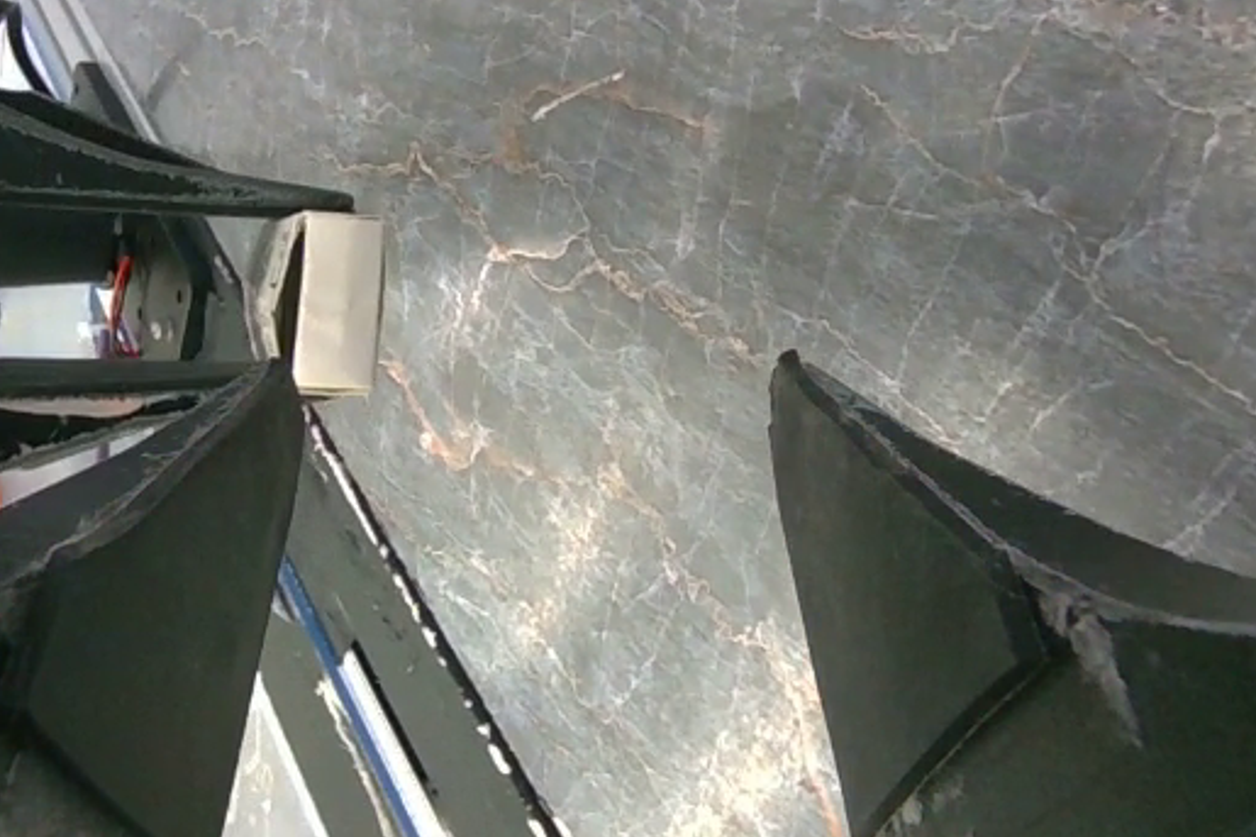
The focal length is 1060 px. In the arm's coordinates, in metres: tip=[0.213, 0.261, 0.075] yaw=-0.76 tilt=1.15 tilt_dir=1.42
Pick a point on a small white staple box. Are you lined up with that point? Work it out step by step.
Small white staple box: pixel (315, 311)
Where the gripper would land, going straight down: (827, 347)
Error right in the image ≈ -0.044 m
Error up in the image ≈ 0.008 m
Image right, in the arm's axes = (cos(yaw), sin(yaw)) = (cos(-0.76), sin(-0.76)) = (0.725, -0.689)
Image up, in the arm's axes = (-sin(yaw), cos(yaw)) = (0.689, 0.725)
Move = error right × image right + error up × image up = -0.044 × (0.725, -0.689) + 0.008 × (0.689, 0.725) = (-0.026, 0.036) m
Goal = tip + move = (0.213, 0.261) + (-0.026, 0.036) = (0.187, 0.297) m
Distance to move = √((-0.026)² + 0.036²) = 0.044 m
Lined up (within 0.02 m)? 0.044 ≥ 0.02, so no
